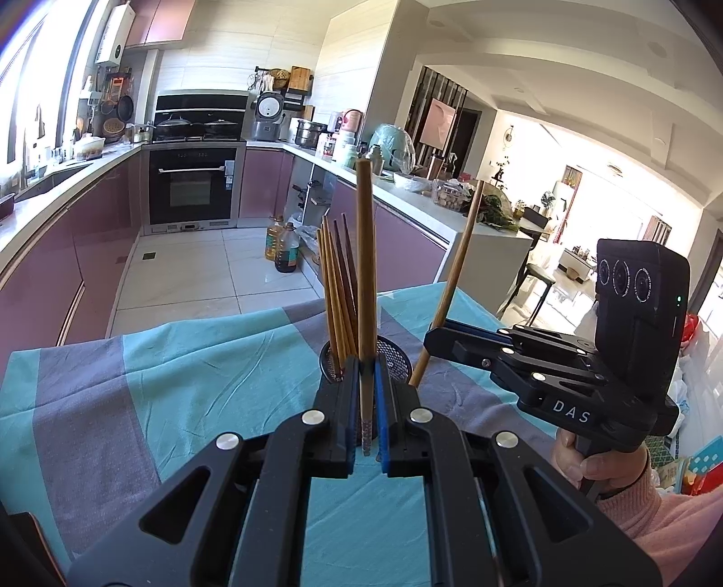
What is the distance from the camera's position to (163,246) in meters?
1.681

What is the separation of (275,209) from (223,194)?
0.493 metres

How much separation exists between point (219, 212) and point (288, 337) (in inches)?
83.95

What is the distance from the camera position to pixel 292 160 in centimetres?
190.3

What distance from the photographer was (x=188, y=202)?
5.989ft

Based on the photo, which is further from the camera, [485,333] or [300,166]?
[300,166]

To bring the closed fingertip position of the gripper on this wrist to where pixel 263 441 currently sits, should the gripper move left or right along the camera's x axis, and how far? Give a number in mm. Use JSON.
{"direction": "left", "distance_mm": 28}

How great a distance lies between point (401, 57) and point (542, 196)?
163.25 inches

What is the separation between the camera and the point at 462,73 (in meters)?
2.784

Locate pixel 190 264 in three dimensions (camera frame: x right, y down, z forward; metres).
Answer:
(-1.167, -0.183, 1.602)

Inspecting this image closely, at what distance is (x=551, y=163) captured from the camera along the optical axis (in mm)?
3941

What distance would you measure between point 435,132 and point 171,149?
3.155 meters

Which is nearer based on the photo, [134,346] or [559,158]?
[134,346]

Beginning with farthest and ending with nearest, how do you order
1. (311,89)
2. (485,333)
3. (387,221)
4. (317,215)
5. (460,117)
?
1. (460,117)
2. (311,89)
3. (317,215)
4. (387,221)
5. (485,333)

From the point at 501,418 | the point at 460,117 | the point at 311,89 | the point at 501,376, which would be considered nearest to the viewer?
the point at 501,376

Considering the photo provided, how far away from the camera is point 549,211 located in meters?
4.122

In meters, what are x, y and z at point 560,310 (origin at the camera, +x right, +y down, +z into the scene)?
(2.665, 0.255, 3.093)

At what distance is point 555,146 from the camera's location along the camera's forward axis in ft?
12.379

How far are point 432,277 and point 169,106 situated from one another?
2.496m

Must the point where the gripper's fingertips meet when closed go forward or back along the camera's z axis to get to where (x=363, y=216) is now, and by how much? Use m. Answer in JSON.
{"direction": "back", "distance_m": 0.020}

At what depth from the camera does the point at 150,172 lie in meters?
1.494

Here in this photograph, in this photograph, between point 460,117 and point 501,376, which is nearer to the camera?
point 501,376

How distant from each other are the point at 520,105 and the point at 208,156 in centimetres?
448.2

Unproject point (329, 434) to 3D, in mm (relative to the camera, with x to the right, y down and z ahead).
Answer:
(-10, 40, 71)

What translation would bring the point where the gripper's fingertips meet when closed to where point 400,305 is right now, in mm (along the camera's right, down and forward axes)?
(65, -10, 366)

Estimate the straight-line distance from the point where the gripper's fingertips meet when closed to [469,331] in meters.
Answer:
0.068

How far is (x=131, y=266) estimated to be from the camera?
1.393 meters
